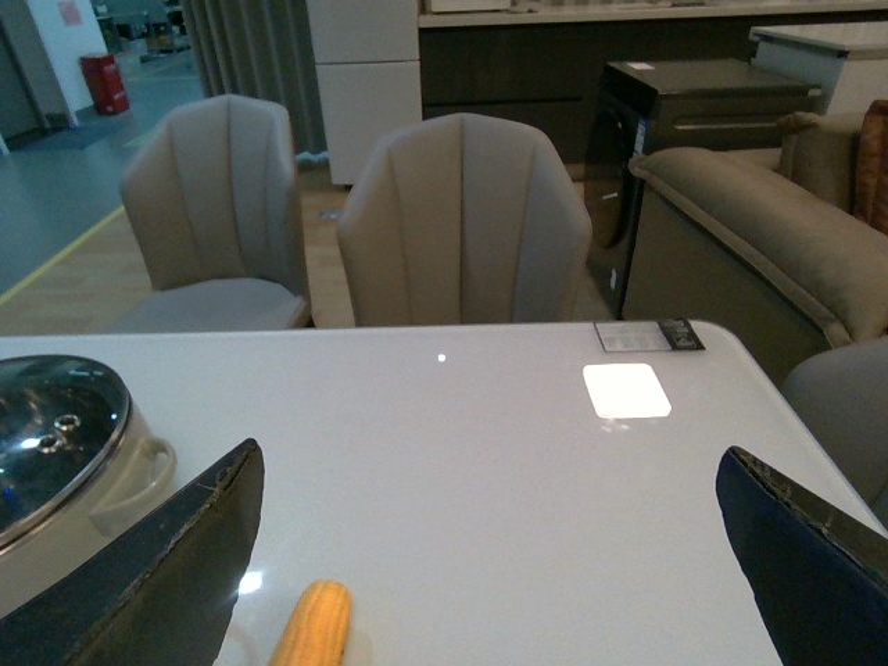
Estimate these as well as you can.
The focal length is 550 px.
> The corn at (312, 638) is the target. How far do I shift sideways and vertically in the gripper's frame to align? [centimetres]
Left by 9.7 cm and down by 29.2 cm.
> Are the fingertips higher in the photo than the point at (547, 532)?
Yes.
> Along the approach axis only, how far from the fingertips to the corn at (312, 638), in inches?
5.7 in.
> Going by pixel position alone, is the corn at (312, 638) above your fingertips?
No.
